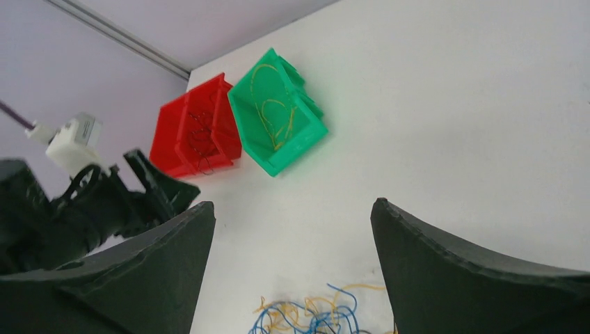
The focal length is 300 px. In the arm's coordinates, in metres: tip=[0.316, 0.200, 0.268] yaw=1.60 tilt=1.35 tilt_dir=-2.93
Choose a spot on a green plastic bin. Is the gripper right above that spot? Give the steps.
Green plastic bin: pixel (277, 114)
Spot straight below the gripper: (432, 251)
Offset right in the picture ≈ -0.210 m
Offset up in the picture ≈ 0.252 m
Picture right, in the arm's axes = (cos(yaw), sin(yaw)) = (cos(1.60), sin(1.60)) = (-0.029, 1.000)
Picture up, in the arm's axes = (-sin(yaw), cos(yaw)) = (-1.000, -0.029)
Move = offset right * picture right + offset up * picture up = -0.210 * (-0.029, 1.000) + 0.252 * (-1.000, -0.029) = (-0.246, -0.217) m
Target = tip + move = (0.316, 0.200) + (-0.246, -0.217) = (0.070, -0.017) m
Length of the move = sqrt((-0.246)^2 + (-0.217)^2) = 0.328 m
Lined up (within 0.02 m)? 0.328 >= 0.02, so no
